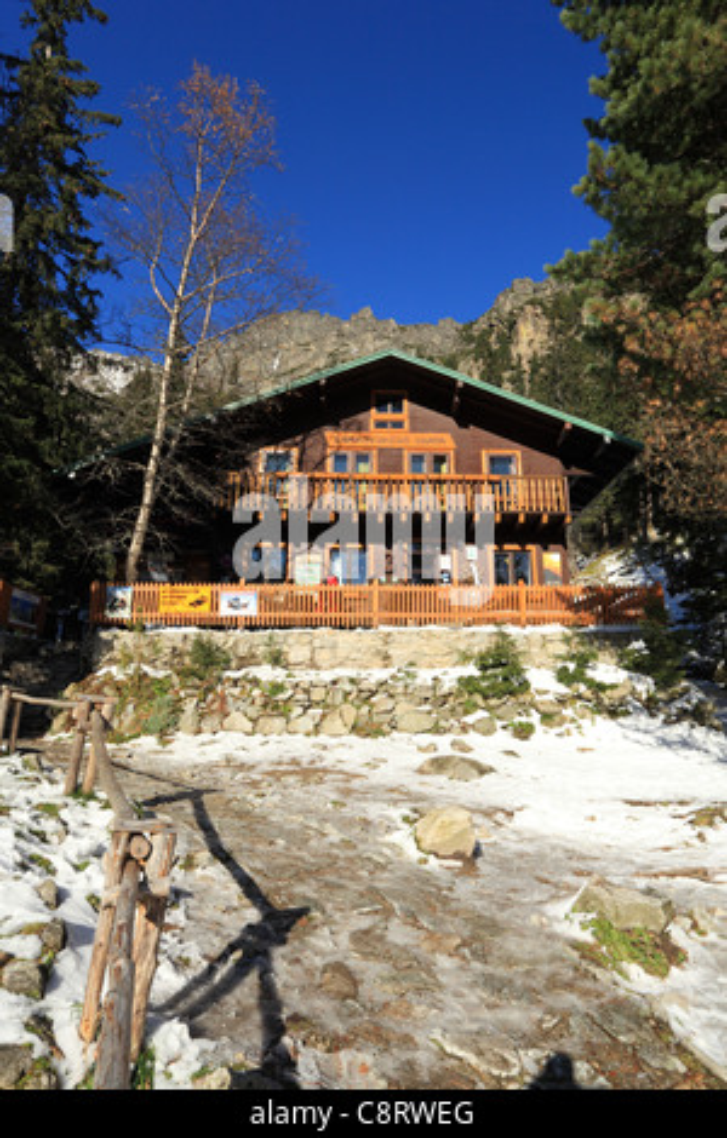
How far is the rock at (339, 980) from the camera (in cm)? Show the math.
Endpoints: (319, 983), (358, 983)
Physical size ~ 29.4 cm
Size in pixels = 358 - 319 = 39 px
Focal length ~ 600 px
Depth = focal length * physical size / size in pixels = 600 * 29.4 / 39 = 452.3 cm
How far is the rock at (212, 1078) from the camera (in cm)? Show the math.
Endpoints: (192, 1082), (231, 1080)
Physical size ~ 21.0 cm
Size in pixels = sqrt((231 - 192)**2 + (1082 - 1080)**2) = 39 px
Depth = focal length * physical size / size in pixels = 600 * 21.0 / 39 = 323.1 cm
